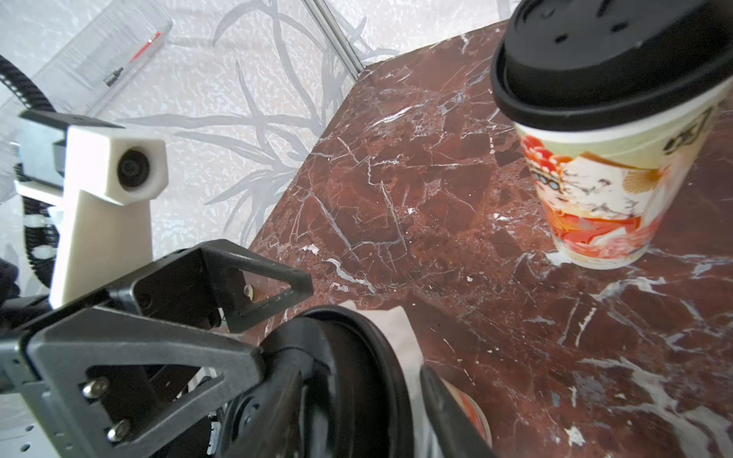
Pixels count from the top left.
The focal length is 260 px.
Advance the TCP 2 cm along its approach direction: would it remain short of the black lid at (594, 64)?

yes

Could you tell me how far to the left or right the black lid at (594, 64) is from the fingers? Give it in centimeters.

8.2 cm right

Looking through the wrist camera, do I go up or down to face the cup at (614, 121) head-on?

up

Can you tell how far the cup at (614, 121) is from the camera? Give it in centimeters.

9.6 cm

Which direction, up or down in its own view, must the hand go to point right at the black lid at (594, 64)?

up

Quick one: lateral offset from the jaws to the cup at (614, 121)? Give it in centimeters.

9.5 cm right

